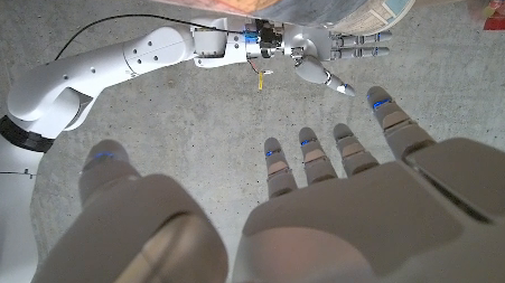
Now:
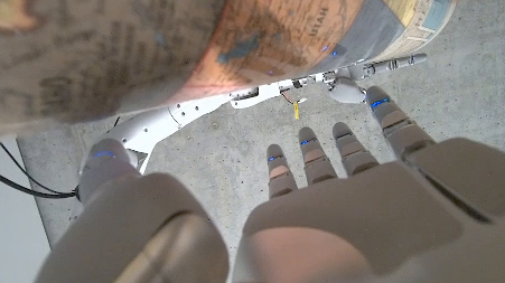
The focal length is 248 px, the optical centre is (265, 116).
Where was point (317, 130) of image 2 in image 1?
[275, 105]
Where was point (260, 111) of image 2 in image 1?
[221, 76]
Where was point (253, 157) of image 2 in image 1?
[208, 122]
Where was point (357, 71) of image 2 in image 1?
[325, 51]
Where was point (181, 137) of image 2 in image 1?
[132, 88]
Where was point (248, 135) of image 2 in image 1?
[205, 99]
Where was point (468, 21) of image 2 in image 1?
[425, 29]
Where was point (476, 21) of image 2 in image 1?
[431, 31]
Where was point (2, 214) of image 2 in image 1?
out of view
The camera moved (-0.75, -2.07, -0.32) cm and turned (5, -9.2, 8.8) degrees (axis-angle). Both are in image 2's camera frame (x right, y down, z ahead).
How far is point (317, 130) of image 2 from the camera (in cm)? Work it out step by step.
Same point in image 1: (275, 105)
Lens distortion: small
With the camera's turn undone = (275, 105) rotated by (-5, 9.2, -8.8) degrees = (315, 122)
Shift in y = 122 - 130 = -8 px, too small to triangulate
Depth by eye ≈ 92.3 cm
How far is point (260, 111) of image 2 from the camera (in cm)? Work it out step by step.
Same point in image 1: (221, 76)
Lens distortion: small
With the camera's turn undone = (221, 76) rotated by (-5, 9.2, -8.8) degrees = (258, 102)
Shift in y = 102 - 111 = -9 px, too small to triangulate
Depth by eye ≈ 92.0 cm
